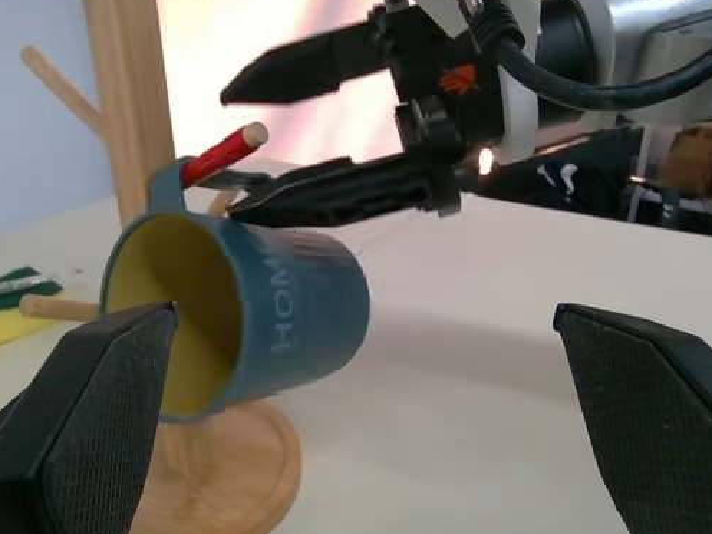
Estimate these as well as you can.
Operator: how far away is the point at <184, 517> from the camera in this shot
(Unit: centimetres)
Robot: 27.8 cm.
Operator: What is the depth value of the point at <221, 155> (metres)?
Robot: 0.219 m.
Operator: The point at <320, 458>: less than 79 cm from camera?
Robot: Yes.
